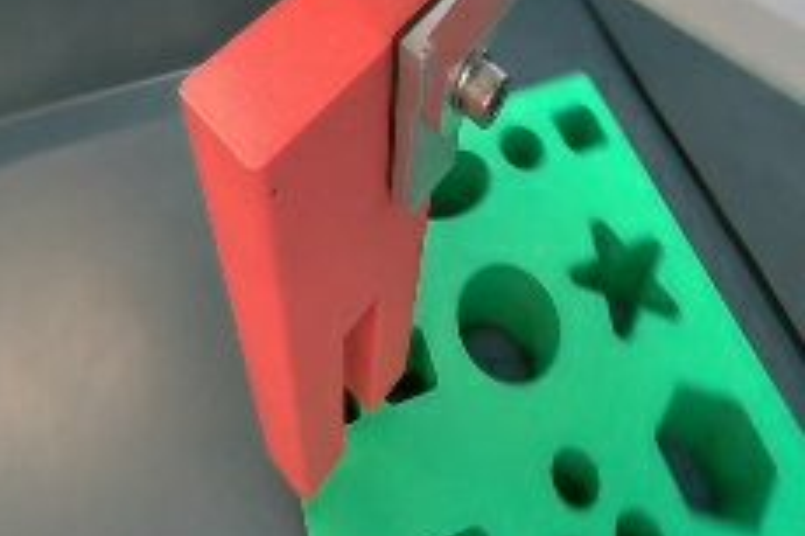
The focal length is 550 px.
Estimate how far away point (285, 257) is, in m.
0.122
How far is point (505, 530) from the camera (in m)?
0.236
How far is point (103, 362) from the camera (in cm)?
32.5
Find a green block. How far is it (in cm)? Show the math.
Location: (614, 471)
Edges: (306, 516), (722, 308)
Apparent size = sqrt((722 - 306)^2 + (516 - 308)^2) = 465 px
Actual size ≈ 22.5 cm
Depth = focal length * actual size / apparent size = 550 * 22.5 / 465 = 26.6 cm
